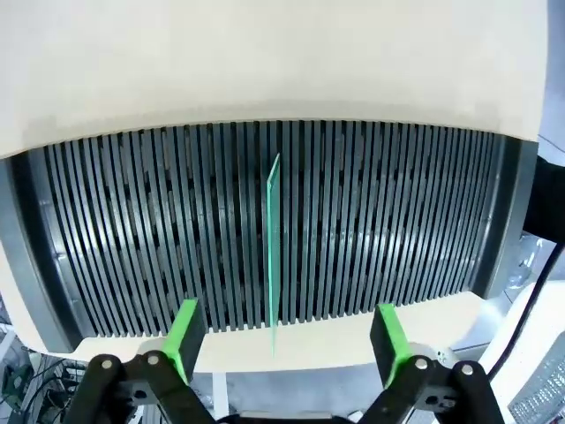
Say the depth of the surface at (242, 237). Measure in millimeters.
Maybe 244 millimeters.

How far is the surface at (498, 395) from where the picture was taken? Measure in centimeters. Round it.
Its depth is about 57 centimeters.

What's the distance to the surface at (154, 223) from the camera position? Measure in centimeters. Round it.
About 23 centimeters from the camera.

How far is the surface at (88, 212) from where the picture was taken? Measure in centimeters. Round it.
Looks like 21 centimeters.

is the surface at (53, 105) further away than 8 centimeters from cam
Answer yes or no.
Yes

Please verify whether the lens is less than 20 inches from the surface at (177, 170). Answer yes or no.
Yes

